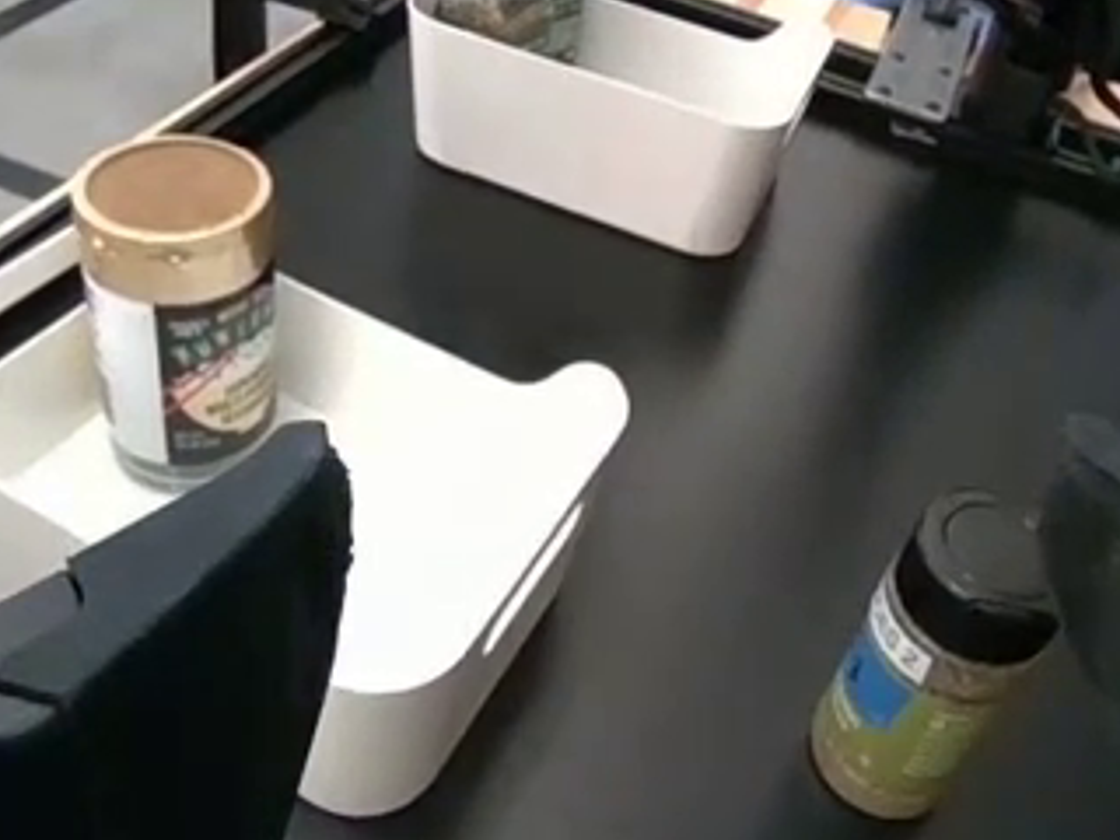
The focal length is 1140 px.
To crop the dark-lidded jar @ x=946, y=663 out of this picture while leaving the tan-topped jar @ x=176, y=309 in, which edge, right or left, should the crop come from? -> right
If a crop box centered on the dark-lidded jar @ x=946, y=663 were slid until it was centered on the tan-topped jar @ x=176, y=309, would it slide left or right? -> left
